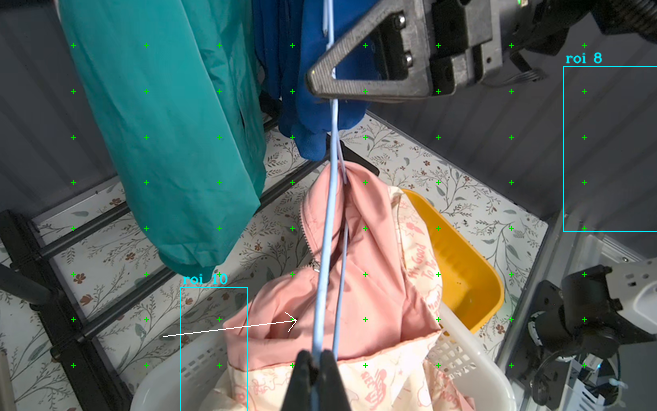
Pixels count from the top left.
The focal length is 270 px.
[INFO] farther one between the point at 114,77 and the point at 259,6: the point at 259,6
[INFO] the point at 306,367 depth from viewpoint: 8.2 centimeters
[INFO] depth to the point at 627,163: 53.2 centimeters
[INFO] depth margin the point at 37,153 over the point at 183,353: 15.0 centimeters
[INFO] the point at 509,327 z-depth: 46.9 centimeters
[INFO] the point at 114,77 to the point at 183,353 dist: 25.6 centimeters
